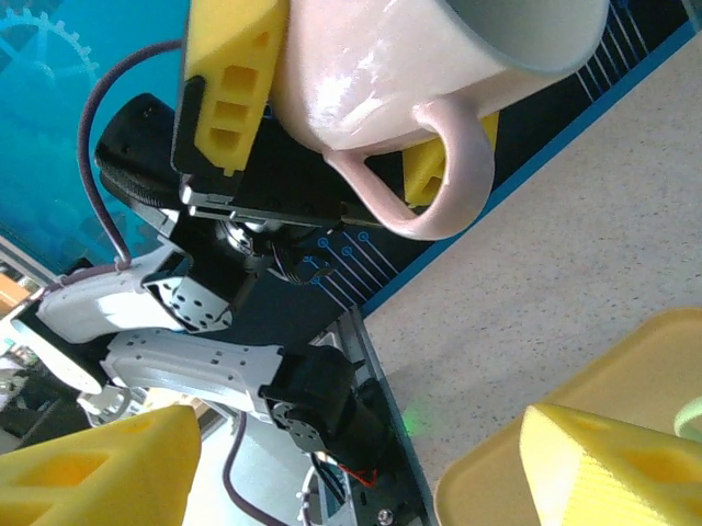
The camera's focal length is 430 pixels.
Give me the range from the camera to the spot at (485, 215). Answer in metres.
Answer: 0.673 metres
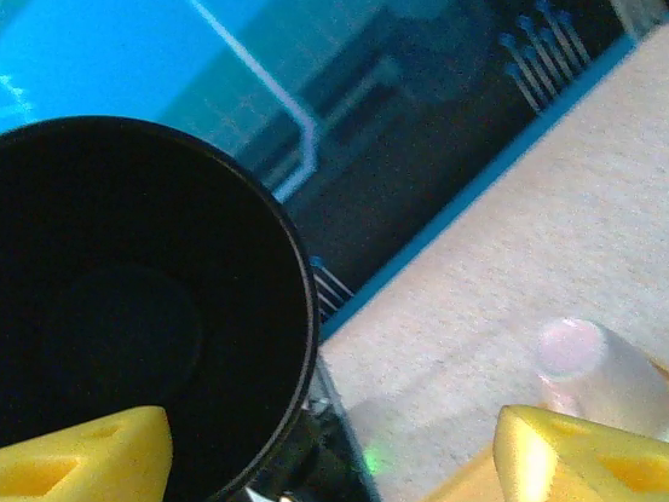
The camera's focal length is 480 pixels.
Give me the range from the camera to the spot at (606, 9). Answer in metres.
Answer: 0.751 metres
